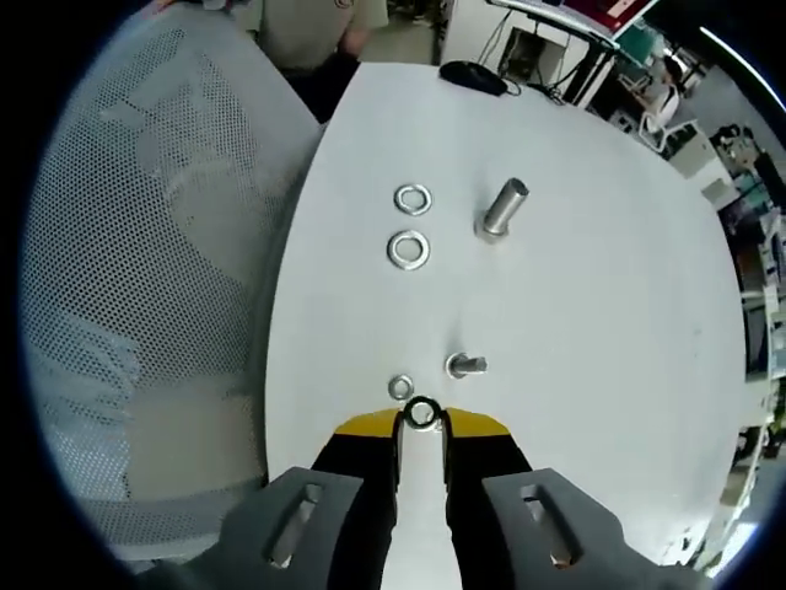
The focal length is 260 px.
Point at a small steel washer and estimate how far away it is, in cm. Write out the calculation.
Position in the image: (405, 189)
Opposite edges: (394, 200), (431, 200)
Apparent size = 431 - 394 = 37 px
Physical size: about 3.5 cm
Depth = focal length * physical size / apparent size = 260 * 3.5 / 37 = 24.6 cm
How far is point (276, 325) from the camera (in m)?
0.196
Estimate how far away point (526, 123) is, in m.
0.294
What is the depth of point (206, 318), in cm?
16.9
